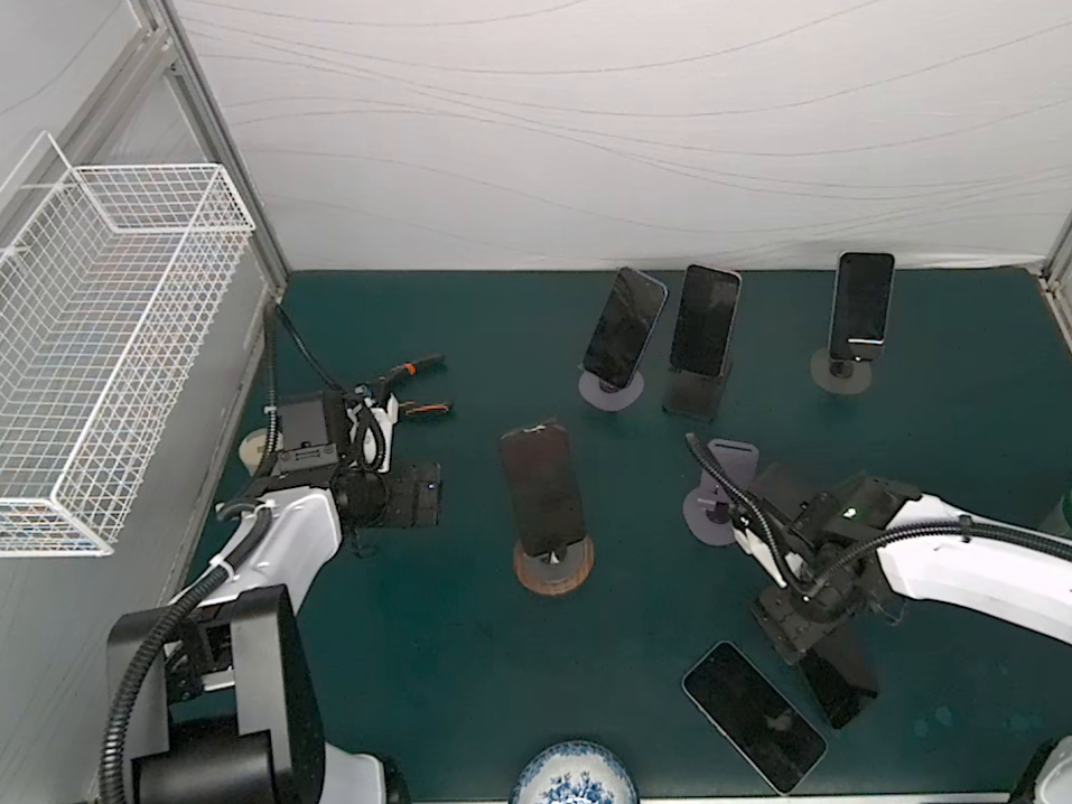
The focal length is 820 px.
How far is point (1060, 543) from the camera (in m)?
0.525
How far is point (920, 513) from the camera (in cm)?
60.5
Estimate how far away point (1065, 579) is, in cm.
50.6
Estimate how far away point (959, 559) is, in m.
0.556
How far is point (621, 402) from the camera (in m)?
1.092
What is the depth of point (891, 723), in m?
0.830
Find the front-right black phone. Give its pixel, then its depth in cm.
(720, 680), 84.9 cm
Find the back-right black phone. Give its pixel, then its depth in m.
(859, 270), 1.034 m
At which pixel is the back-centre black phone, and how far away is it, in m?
(705, 328), 1.033 m
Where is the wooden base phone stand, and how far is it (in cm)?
(561, 572), 93.0 cm
